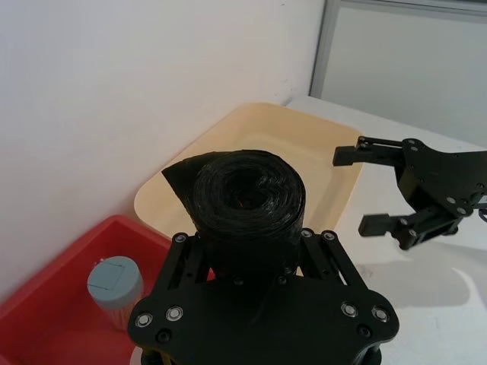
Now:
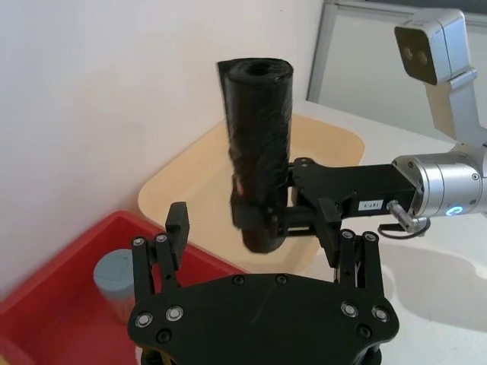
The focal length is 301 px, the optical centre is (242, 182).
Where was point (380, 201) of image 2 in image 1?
moved
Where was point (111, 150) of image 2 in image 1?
[105, 153]
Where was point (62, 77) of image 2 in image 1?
[49, 81]
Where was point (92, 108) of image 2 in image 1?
[83, 111]
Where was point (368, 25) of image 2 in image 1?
[372, 18]
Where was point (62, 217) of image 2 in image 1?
[55, 224]
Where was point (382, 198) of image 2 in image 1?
moved
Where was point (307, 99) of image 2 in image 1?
[309, 94]
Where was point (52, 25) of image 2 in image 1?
[37, 26]
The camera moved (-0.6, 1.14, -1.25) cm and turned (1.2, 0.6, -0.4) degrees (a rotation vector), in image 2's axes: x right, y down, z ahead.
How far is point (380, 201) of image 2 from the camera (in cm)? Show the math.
In image 1: it moved, so can't triangulate
Depth ~ 23.9 cm
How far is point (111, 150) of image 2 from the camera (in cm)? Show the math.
In image 1: (105, 153)
Lens distortion: small
Corrected for the turn = (105, 153) rotated by (-1.2, -0.6, 0.4) degrees = (102, 158)
Disparity in x = 102 - 111 = -9 px, too small to triangulate
Depth ~ 36.3 cm
